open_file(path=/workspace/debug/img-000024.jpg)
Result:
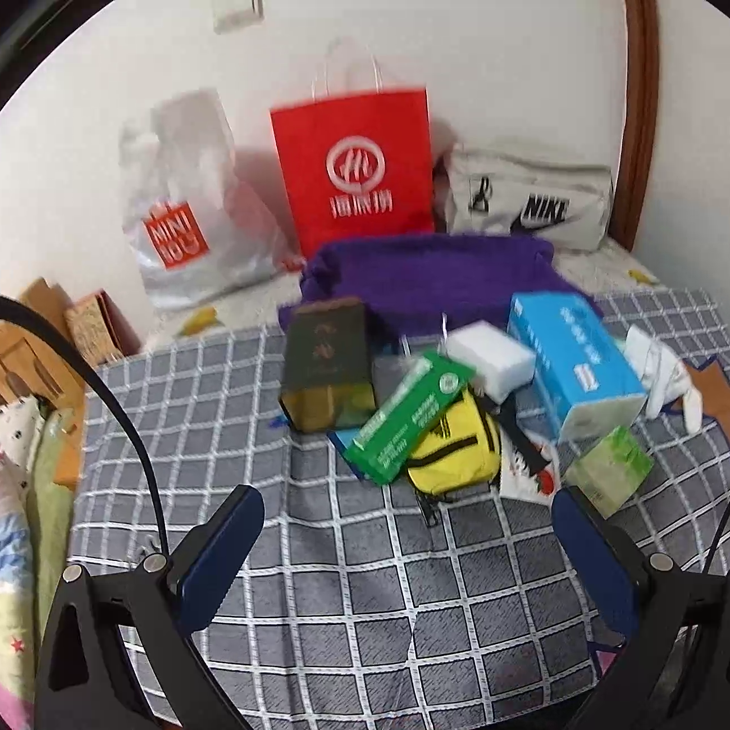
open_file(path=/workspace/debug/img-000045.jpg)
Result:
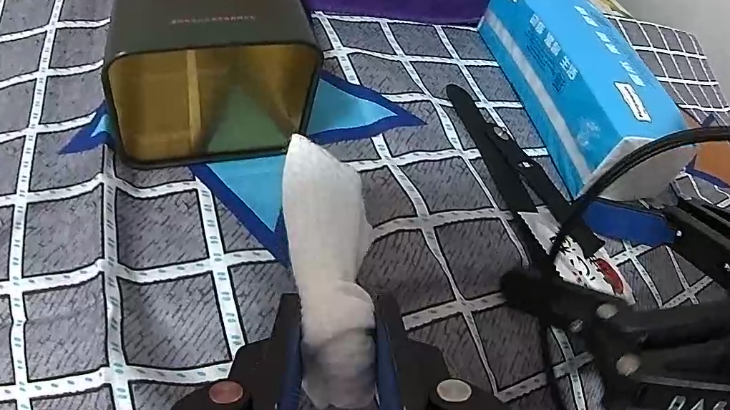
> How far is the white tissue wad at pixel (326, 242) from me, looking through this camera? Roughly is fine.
5 in
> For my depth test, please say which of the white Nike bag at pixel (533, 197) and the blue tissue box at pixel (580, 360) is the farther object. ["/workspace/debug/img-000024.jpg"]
the white Nike bag
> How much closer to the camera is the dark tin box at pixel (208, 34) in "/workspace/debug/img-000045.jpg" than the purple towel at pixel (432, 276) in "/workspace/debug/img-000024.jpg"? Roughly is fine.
13 in
